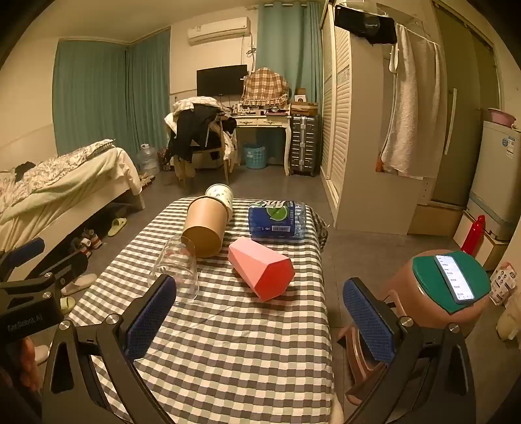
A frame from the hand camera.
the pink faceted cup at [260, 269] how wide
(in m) I'd say 0.059 m.
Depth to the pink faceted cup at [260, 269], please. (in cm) Depth: 24.7 cm.
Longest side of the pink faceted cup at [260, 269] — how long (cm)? Around 10.8 cm long.
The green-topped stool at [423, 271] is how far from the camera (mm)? It's roughly 345 mm from the lens.
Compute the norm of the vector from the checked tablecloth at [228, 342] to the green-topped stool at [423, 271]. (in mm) It comes to 448 mm.
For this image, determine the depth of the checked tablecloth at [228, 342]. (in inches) The checked tablecloth at [228, 342] sits about 8.3 in away.
